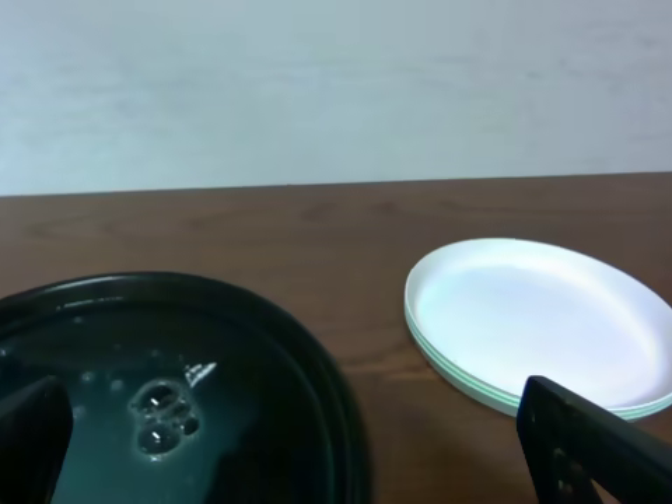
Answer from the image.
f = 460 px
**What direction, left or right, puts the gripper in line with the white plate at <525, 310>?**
right

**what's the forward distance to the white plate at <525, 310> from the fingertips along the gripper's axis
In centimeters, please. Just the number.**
24.1

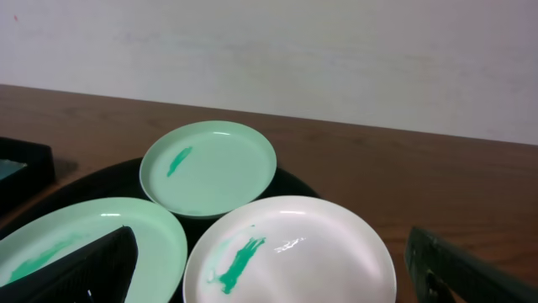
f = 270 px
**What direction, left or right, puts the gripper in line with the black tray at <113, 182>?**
left

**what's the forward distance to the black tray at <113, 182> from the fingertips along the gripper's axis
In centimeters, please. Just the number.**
24.4

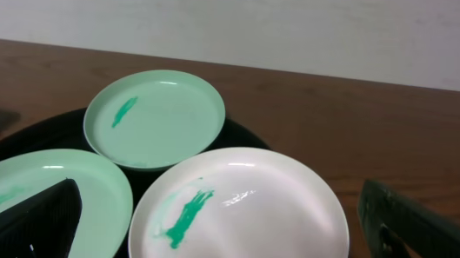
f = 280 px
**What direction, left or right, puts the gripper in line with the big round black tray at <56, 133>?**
left

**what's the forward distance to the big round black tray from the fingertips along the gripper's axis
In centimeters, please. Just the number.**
24.3

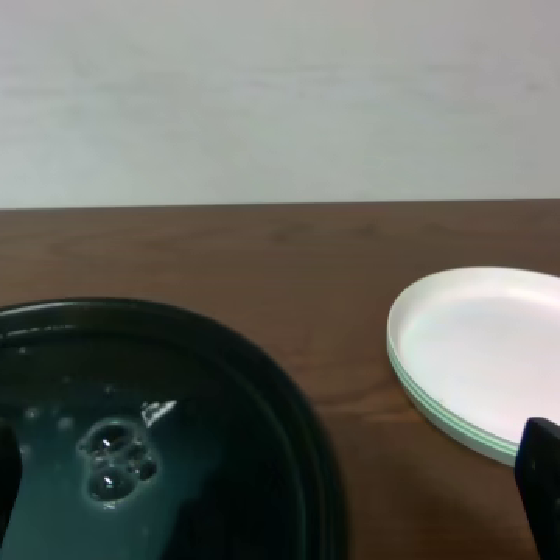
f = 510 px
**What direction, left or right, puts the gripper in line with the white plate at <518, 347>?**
right

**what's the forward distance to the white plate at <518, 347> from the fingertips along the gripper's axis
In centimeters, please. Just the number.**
24.0

